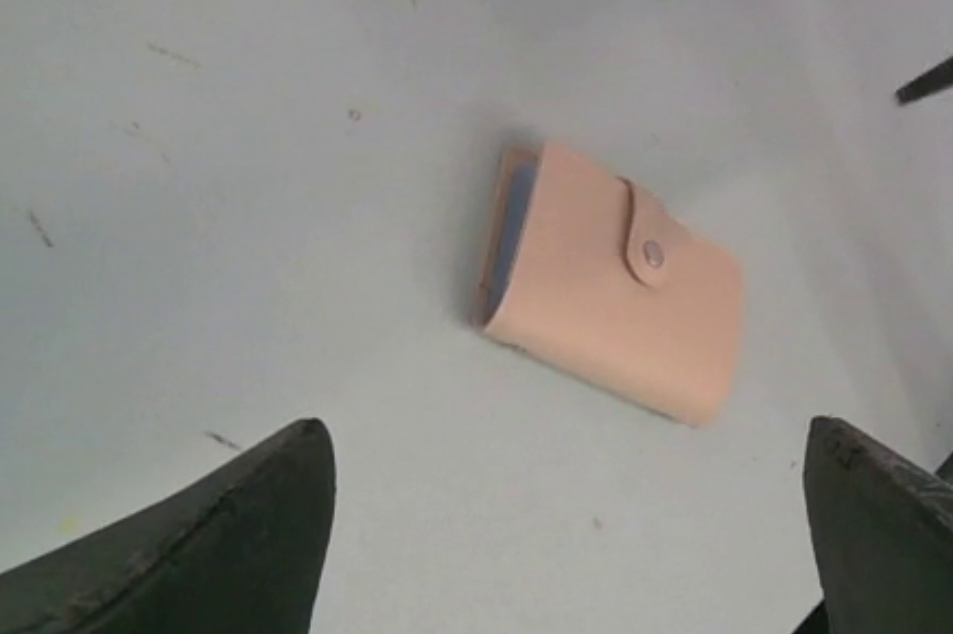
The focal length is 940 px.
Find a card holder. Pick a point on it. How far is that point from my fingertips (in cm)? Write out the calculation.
Where the fingertips would meet: at (567, 441), depth: about 14.9 cm
Card holder: at (615, 291), depth: about 33.5 cm
Ahead = object depth - fingertip depth = 33.5 - 14.9 = 18.6 cm
Right of the fingertips: about 1.5 cm
Down from the fingertips: about -3.1 cm
Distance = sqrt(ahead^2 + right^2 + down^2) = sqrt(18.6^2 + 1.5^2 + (-3.1)^2) = 18.9 cm
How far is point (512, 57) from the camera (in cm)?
36.2
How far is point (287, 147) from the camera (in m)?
0.29
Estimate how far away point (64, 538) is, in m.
0.23
